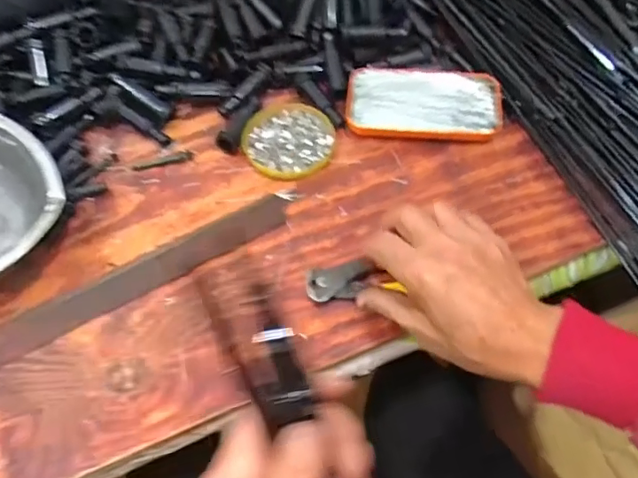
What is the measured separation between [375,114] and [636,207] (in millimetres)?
252

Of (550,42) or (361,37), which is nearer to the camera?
(550,42)

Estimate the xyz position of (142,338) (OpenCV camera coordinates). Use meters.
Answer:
(-0.140, 0.080, 0.444)

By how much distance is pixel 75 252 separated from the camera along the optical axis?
488 millimetres

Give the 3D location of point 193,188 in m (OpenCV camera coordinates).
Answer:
(-0.116, -0.048, 0.515)

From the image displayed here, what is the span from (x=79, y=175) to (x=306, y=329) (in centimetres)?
27.2

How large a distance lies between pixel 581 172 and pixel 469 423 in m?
0.280

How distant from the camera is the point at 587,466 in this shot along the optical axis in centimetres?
66.0

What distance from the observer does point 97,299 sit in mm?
462

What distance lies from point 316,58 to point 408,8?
122 mm

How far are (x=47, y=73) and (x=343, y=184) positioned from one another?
0.329 meters

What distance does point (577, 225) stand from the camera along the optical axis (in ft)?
1.506

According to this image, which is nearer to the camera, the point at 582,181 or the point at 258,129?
the point at 582,181

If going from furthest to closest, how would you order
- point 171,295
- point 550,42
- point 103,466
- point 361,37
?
point 361,37 > point 550,42 > point 171,295 > point 103,466

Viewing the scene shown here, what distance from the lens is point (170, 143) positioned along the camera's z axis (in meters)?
0.544

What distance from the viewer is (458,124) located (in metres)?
0.505

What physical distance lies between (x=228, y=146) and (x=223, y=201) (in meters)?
0.056

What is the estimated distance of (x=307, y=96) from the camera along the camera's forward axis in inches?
21.57

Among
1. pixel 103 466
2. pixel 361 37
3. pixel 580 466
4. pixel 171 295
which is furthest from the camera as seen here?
pixel 580 466

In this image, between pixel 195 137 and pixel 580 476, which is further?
pixel 580 476

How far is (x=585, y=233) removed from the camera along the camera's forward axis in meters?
0.456

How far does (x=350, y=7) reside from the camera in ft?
1.903

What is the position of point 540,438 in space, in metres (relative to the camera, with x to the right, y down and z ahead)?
(0.301, 0.271, 0.712)
